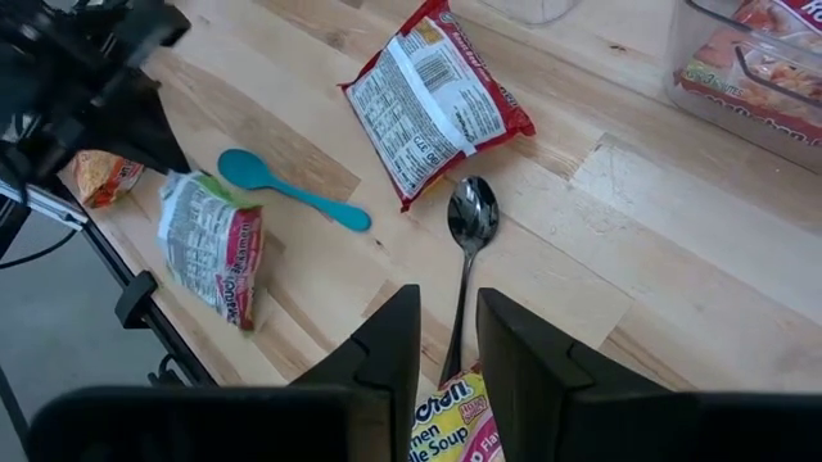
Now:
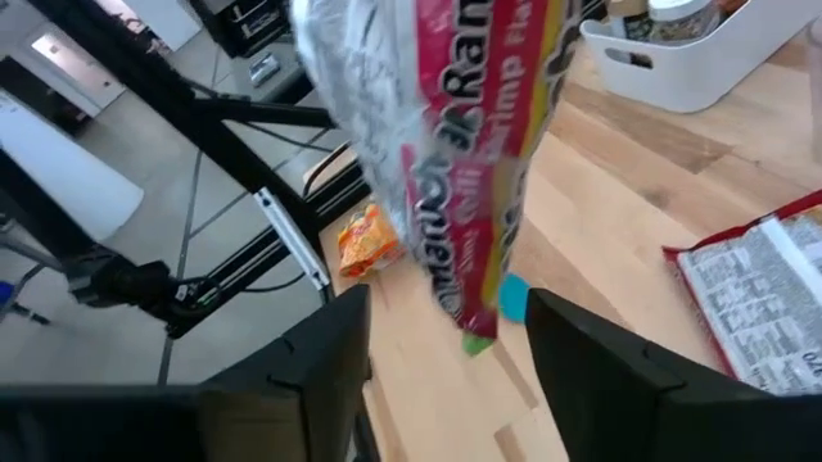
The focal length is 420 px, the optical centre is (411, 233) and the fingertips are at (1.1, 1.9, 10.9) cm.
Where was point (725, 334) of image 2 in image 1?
[378, 142]
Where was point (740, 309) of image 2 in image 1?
[381, 120]
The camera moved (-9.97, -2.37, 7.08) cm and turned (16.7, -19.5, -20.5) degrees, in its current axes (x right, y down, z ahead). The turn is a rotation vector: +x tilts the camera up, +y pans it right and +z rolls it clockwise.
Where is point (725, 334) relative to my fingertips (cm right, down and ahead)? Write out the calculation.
Same point in image 1: (378, 142)
Lens distortion: small
Corrected for the turn = (378, 142) rotated by (-16.7, 19.5, 20.5) degrees = (534, 284)
Parallax in x = 534 - 725 = -191 px
Pixels from centre = 534 - 411 = 123 px
Depth = (focal length · move right - pixels from centre · move ahead) / parallax = (420 · (-9.97) - 123 · 7.08) / (-191) = (-4187.4 - 870.84) / (-191) = -5058.24 / (-191) = 26.5 cm
Right of the camera ≈ 20.0 cm
Down from the camera ≈ 6.4 cm
Offset = (right, down, depth) - fingertips = (20.0, 6.4, 26.5) - (1.1, 1.9, 10.9) = (18.9, 4.5, 15.6) cm
Would closing now pinch that exact spot? no
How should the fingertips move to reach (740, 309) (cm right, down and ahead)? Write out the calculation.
Same point in image 1: (381, 120)
Lens distortion: small
Corrected for the turn = (381, 120) rotated by (-16.7, 19.5, 20.5) degrees = (544, 264)
Parallax in x = 544 - 740 = -196 px
Pixels from centre = 544 - 411 = 133 px
Depth = (focal length · move right - pixels from centre · move ahead) / parallax = (420 · (-9.97) - 133 · 7.08) / (-196) = (-4187.4 - 941.64) / (-196) = -5129.04 / (-196) = 26.2 cm
Right of the camera ≈ 20.8 cm
Down from the camera ≈ 4.8 cm
Offset = (right, down, depth) - fingertips = (20.8, 4.8, 26.2) - (1.1, 1.9, 10.9) = (19.7, 2.9, 15.3) cm
Would closing now pinch that exact spot? no
